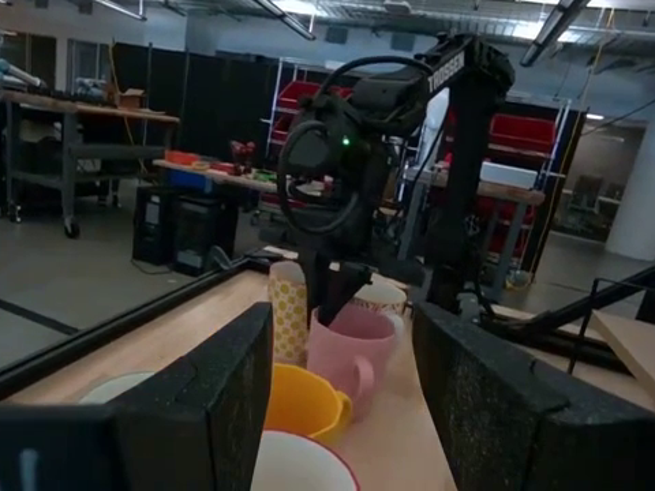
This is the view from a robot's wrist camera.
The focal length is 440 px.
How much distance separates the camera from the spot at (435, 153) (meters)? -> Approximately 2.96 meters.
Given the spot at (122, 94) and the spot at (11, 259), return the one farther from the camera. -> Probably the spot at (122, 94).
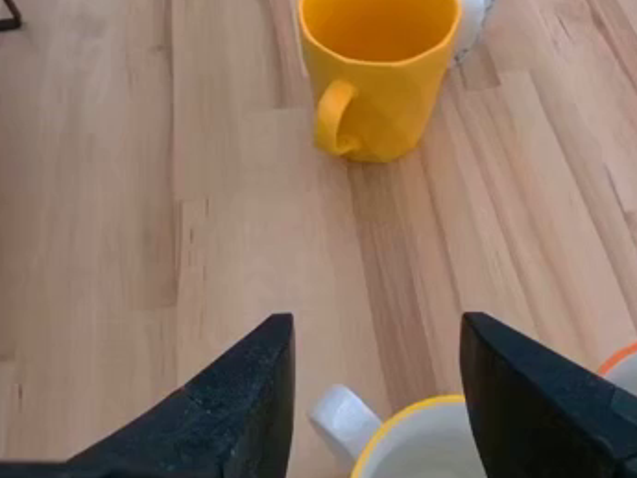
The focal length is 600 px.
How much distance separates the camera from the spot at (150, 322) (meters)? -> Approximately 0.35 meters.
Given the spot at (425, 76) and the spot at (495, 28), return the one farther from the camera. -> Probably the spot at (495, 28).
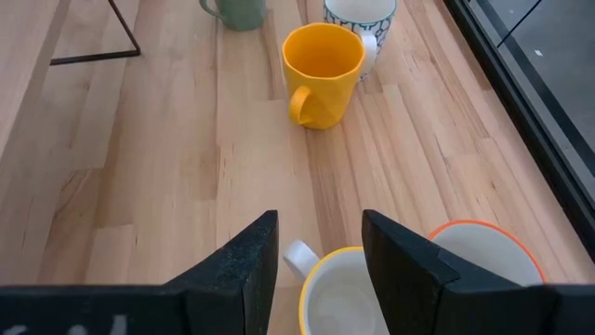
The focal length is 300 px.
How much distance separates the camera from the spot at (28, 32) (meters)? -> Approximately 0.27 meters.
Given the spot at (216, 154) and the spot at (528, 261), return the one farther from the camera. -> Probably the spot at (216, 154).
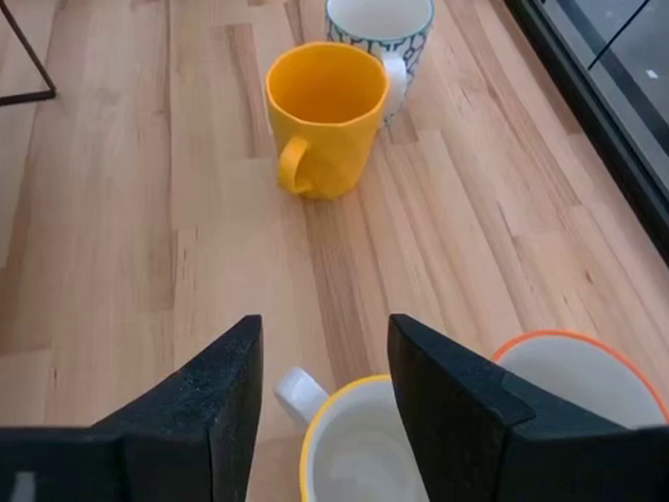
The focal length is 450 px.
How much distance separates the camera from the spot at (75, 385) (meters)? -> Approximately 0.31 meters.
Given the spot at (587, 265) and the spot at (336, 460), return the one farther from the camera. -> Probably the spot at (587, 265).
